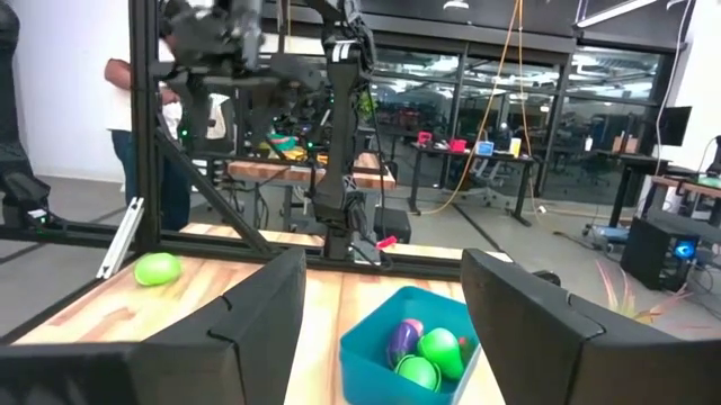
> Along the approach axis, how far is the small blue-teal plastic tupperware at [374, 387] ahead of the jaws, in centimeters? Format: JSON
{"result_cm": 17.3}
